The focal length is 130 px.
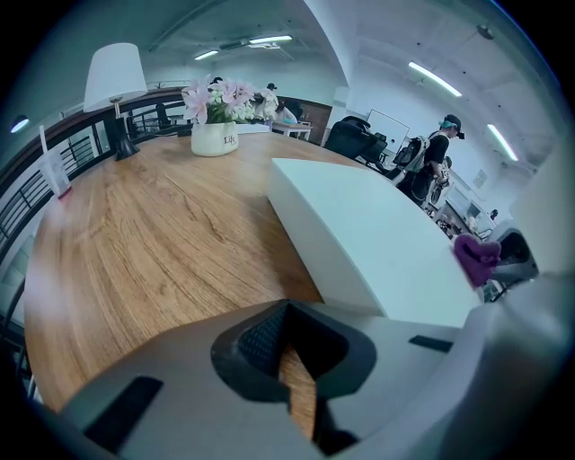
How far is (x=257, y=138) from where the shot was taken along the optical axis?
471mm

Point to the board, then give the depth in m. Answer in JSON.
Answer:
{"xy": [369, 234], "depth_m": 0.111}

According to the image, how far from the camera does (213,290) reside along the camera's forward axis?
102mm

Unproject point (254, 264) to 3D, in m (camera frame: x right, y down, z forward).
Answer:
(-0.033, 0.032, 0.127)

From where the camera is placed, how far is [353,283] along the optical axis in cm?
9.3

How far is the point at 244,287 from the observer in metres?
0.111

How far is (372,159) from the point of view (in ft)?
8.476

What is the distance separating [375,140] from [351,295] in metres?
1.375

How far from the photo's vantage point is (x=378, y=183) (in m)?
0.185

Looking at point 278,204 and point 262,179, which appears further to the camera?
point 262,179

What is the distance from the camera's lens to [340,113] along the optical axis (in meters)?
2.844

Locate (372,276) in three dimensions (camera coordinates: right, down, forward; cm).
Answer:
(6.1, 3.3, 8.7)

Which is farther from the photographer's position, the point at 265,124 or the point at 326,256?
the point at 265,124

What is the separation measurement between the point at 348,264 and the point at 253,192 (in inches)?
6.82

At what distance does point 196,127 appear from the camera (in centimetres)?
23.3

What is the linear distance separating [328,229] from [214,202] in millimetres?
157

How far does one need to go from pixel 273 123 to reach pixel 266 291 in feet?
5.762

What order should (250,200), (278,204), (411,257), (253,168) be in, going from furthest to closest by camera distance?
(253,168) → (250,200) → (278,204) → (411,257)
